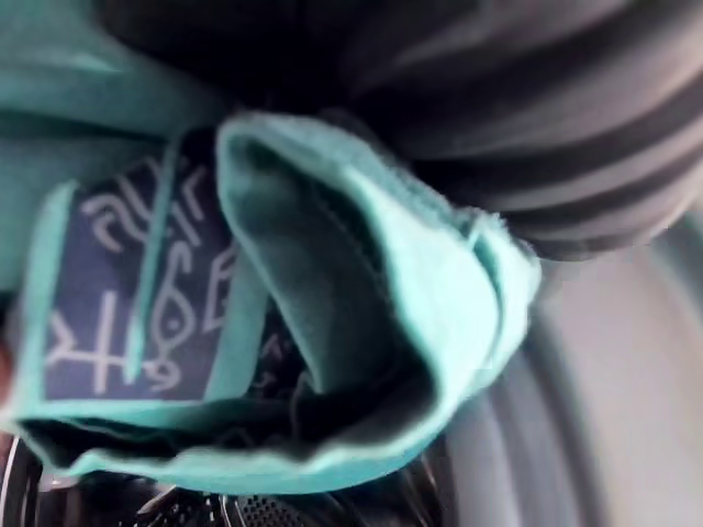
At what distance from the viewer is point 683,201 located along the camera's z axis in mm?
63

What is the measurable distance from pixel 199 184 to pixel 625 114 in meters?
0.07

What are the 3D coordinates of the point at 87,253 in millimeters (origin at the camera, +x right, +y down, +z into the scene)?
(-38, -3, 46)

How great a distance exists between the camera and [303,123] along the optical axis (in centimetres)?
4.4

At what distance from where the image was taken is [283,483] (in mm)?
69

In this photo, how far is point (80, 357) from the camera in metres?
0.05

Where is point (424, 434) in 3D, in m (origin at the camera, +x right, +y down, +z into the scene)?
(0.010, 0.025, 0.051)

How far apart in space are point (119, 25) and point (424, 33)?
0.05m

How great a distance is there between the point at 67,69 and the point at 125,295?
3.7cm

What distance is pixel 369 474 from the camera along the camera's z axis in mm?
74

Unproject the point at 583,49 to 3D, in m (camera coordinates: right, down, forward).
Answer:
(0.029, -0.030, 0.044)

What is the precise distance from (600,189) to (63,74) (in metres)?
0.09

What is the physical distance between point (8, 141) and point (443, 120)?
0.220 ft

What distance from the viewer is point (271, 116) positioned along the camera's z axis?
4.3 centimetres

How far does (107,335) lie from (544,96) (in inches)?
2.87

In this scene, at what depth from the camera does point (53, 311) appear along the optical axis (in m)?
0.04

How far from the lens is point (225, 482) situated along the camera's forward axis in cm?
6.3

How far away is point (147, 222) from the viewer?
49 millimetres
